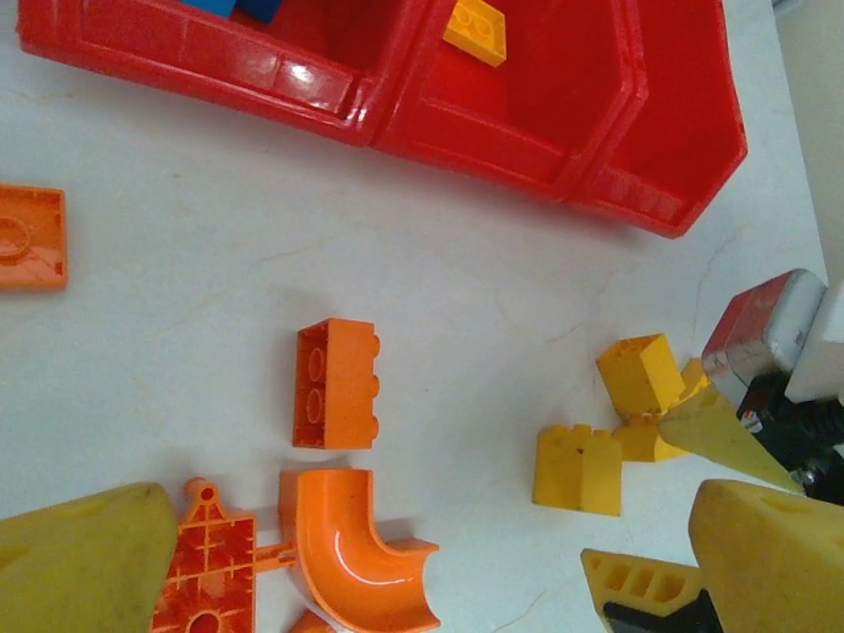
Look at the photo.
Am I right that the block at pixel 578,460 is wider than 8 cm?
no
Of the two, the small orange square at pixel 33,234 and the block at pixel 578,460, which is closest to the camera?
the small orange square
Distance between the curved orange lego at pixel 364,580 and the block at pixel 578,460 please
about 4.7 in
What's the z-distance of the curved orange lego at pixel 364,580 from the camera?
about 7.9 in
